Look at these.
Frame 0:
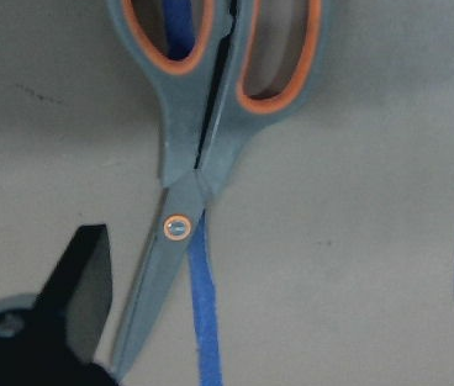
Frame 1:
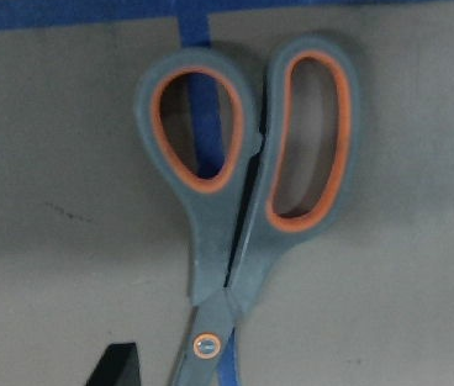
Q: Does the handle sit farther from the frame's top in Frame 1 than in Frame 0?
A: yes
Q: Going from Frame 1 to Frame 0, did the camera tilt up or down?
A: down
